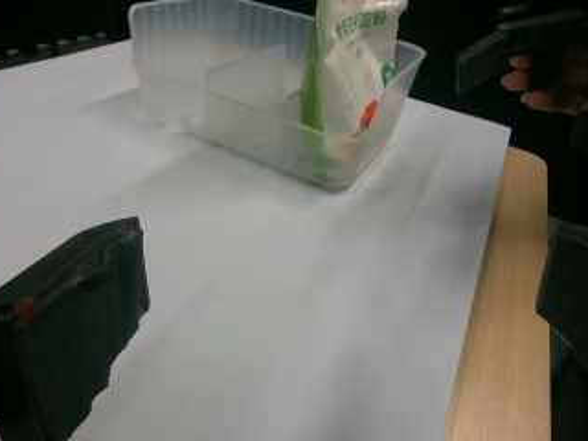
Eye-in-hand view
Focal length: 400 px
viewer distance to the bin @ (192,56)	416 mm.
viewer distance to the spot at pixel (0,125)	340 mm.
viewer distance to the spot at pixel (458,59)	246 mm.
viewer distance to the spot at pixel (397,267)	263 mm.
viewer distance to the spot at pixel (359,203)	314 mm.
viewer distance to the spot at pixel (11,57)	1977 mm.
